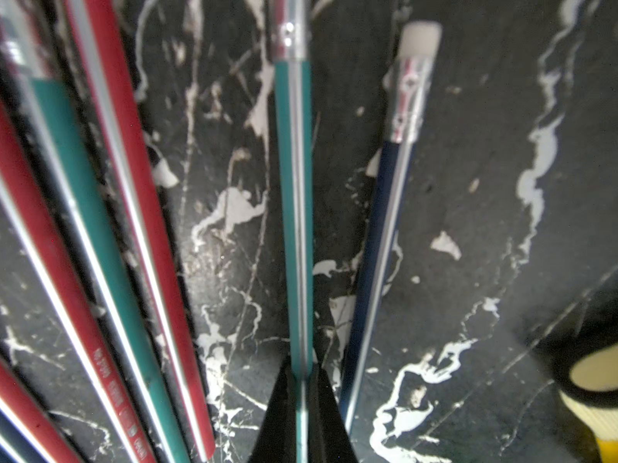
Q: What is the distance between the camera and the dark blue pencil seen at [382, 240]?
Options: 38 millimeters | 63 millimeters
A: 63 millimeters
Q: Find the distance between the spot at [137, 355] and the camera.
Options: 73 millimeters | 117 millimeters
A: 73 millimeters
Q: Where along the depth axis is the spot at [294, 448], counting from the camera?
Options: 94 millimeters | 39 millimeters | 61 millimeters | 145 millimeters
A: 61 millimeters
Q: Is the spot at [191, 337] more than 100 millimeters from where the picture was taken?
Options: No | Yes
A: No
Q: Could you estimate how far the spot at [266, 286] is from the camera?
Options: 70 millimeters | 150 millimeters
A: 70 millimeters
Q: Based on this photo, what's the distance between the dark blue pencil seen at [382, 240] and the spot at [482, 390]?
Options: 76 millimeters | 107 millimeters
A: 76 millimeters
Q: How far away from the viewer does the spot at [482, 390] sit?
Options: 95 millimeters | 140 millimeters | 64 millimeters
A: 95 millimeters
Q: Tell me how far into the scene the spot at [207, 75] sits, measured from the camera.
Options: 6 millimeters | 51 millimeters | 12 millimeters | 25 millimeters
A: 51 millimeters
